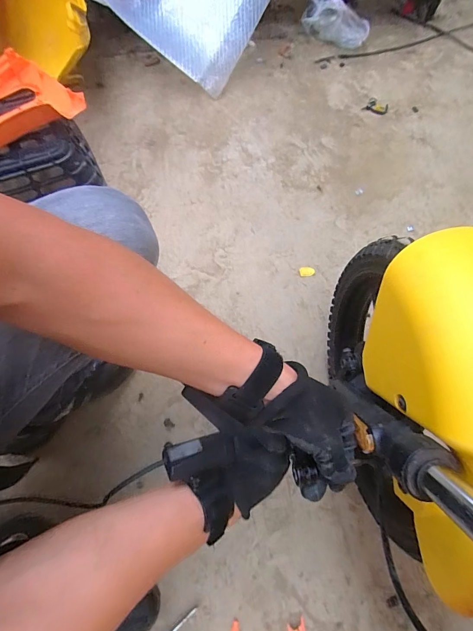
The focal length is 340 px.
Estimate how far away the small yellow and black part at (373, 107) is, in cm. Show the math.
Opposite edges: (366, 103), (388, 110)
True size ≈ 5.9 cm
Size in pixels = √((388 - 366)² + (110 - 103)²) = 23 px
Distance from the camera = focal length × true size / size in pixels = 340 × 5.9 / 23 = 87.2 cm
